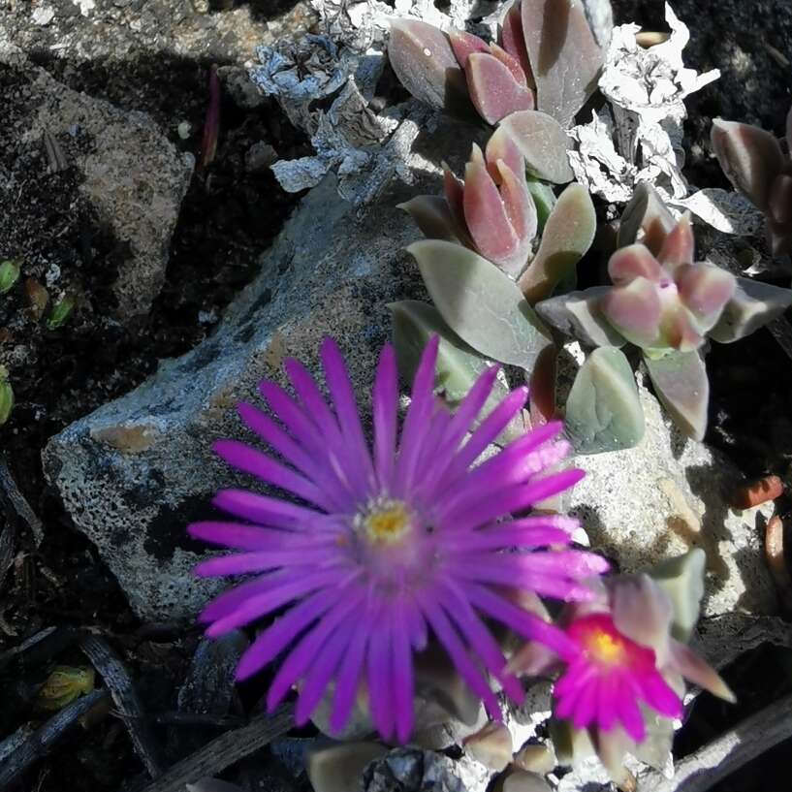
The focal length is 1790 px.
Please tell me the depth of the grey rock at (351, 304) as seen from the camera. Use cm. 19.3 centimetres.
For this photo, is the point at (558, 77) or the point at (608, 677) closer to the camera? The point at (608, 677).
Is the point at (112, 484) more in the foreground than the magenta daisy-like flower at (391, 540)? No.
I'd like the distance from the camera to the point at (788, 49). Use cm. 21.3 centimetres.
